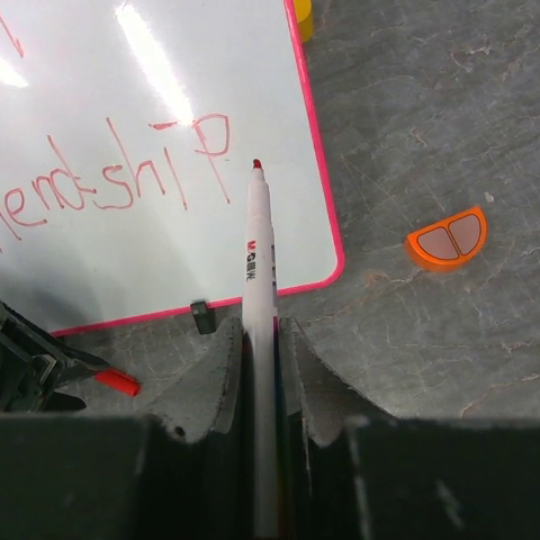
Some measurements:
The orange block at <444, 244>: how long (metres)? 0.063 m
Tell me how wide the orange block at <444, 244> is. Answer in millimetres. 40 mm
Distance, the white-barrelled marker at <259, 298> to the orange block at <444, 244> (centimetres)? 29.6 cm
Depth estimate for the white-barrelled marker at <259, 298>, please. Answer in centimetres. 13.9 cm
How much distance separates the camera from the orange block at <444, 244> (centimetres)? 39.5 cm
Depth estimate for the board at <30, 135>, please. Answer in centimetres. 34.9 cm
